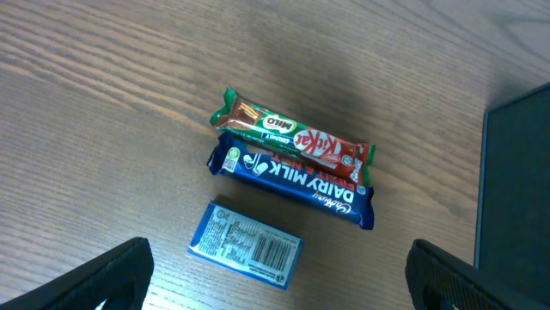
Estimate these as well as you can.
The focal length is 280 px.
If a box is put right beside the small blue packet at (235, 241) on its left-hand side in the picture, is it horizontally closer to the KitKat bar at (340, 158) than the small blue packet at (235, 241) is? Return JSON. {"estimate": "no"}
In the camera image, which one lacks the other on its right side: the small blue packet at (235, 241) or the KitKat bar at (340, 158)? Return JSON. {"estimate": "the KitKat bar"}
